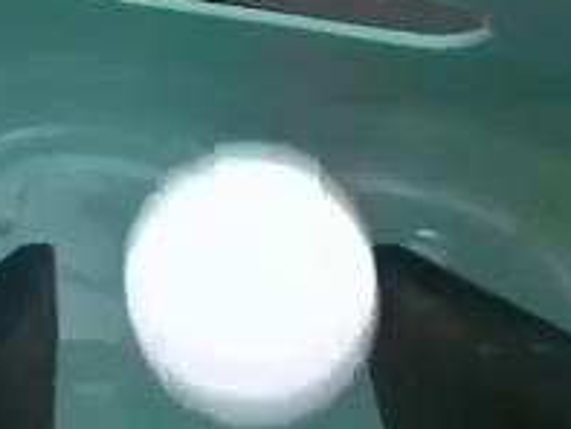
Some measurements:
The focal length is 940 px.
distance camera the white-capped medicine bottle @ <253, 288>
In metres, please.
Approximately 0.098 m.
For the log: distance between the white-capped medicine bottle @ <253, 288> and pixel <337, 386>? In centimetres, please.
Best guess: 1.3 cm.
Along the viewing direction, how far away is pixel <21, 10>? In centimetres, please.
11.2 cm or so.
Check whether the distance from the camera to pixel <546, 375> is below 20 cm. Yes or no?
yes
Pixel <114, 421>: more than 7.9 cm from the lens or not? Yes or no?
yes
